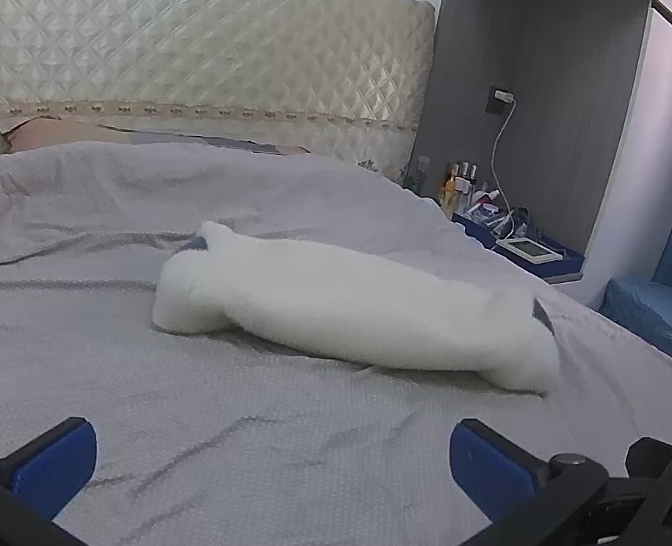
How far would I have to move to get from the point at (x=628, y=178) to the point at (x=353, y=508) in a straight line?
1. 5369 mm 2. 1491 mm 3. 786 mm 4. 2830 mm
2
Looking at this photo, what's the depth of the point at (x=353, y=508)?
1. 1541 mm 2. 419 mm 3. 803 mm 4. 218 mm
2
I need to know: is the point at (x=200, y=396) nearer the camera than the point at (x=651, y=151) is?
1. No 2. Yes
2
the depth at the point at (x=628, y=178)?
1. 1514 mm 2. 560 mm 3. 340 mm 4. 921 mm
1
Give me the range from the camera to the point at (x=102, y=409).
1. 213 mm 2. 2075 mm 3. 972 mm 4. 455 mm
4
